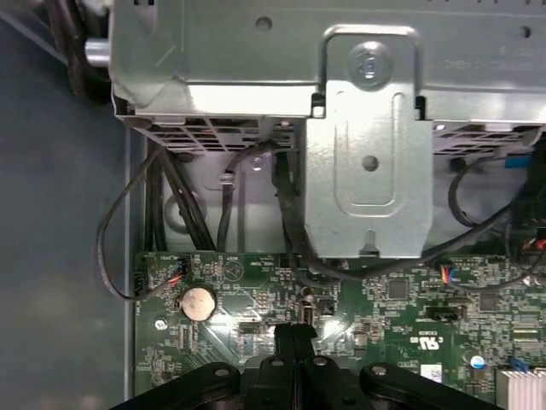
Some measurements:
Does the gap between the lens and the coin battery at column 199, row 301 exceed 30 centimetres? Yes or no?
no
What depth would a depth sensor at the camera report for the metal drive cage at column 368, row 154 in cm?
12.7 centimetres
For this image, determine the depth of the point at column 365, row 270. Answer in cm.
19.9 centimetres
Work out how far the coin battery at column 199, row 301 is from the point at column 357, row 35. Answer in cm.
16.1 centimetres
